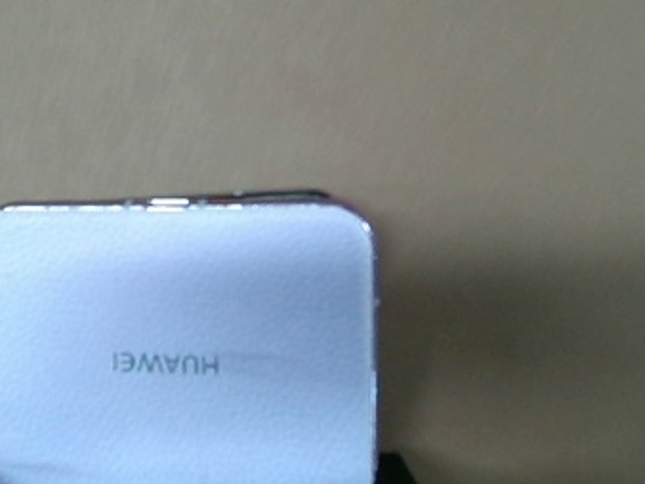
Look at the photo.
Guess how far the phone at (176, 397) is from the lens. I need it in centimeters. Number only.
13.6
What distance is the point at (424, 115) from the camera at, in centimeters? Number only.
15.7
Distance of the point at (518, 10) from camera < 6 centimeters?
no
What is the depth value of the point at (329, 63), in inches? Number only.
6.2
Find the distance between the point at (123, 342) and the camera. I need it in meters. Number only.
0.135
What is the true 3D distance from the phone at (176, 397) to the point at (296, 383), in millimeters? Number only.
22
